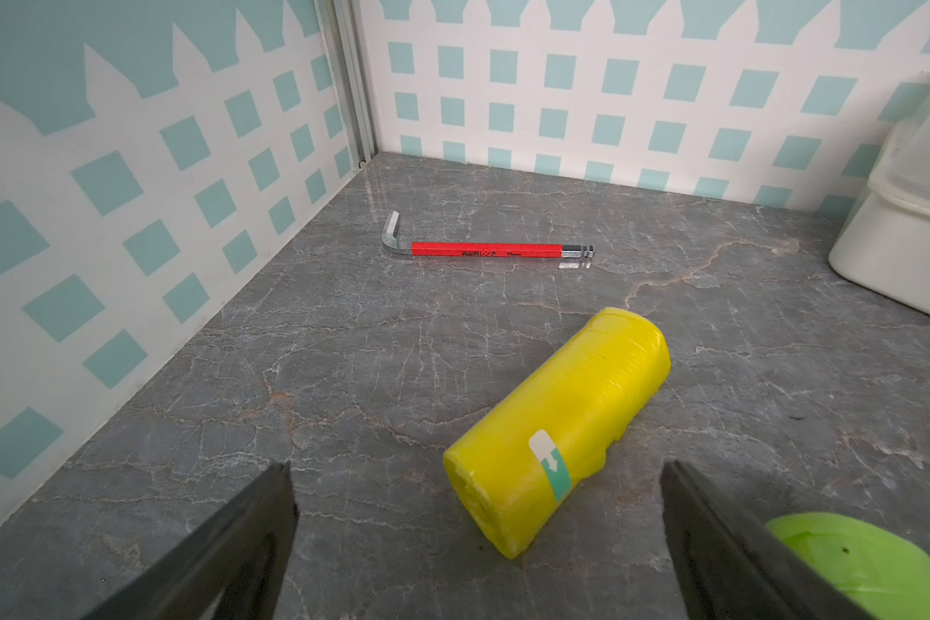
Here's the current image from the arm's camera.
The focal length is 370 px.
Query: I need to line up with the smooth yellow roll. How far sideways? In inches, please. Roughly is fine.
Result: 1 to the right
Query: Find the distance between the smooth yellow roll and the camera. In inches, please. Roughly is fine. Just the number.
Result: 6
